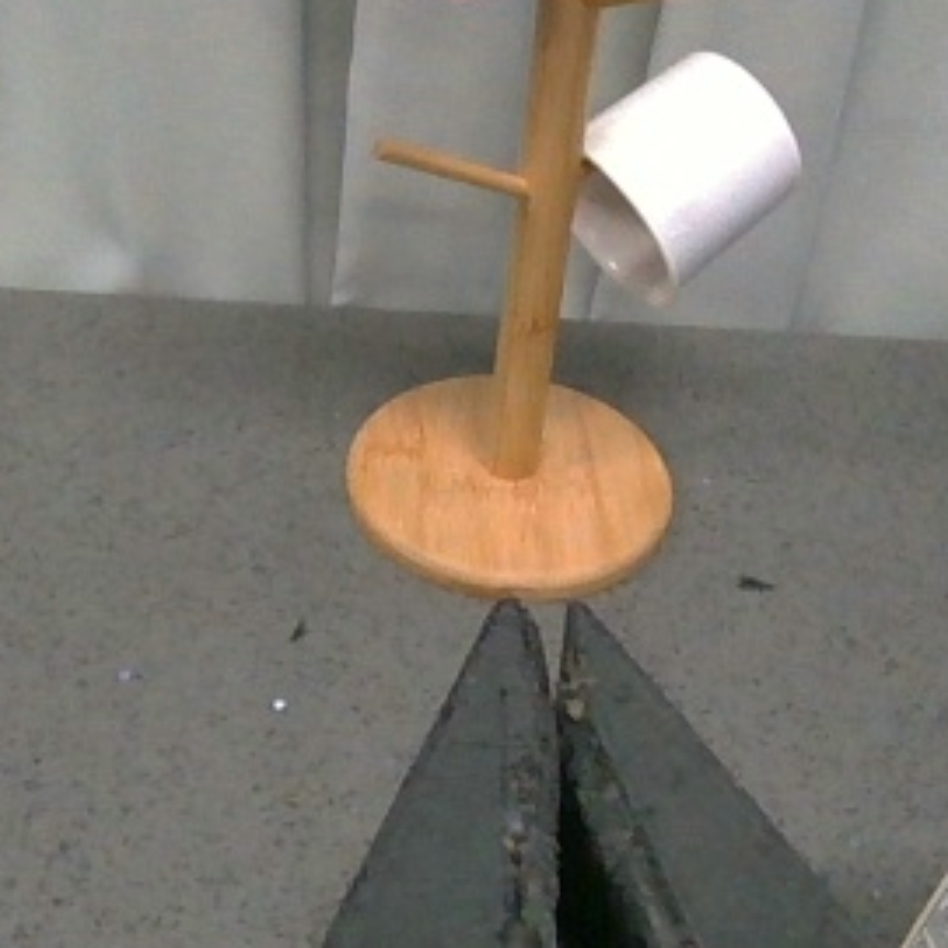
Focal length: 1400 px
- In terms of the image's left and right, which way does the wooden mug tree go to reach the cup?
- Right
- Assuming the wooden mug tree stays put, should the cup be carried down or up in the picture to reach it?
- Down
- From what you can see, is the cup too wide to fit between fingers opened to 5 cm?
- Yes
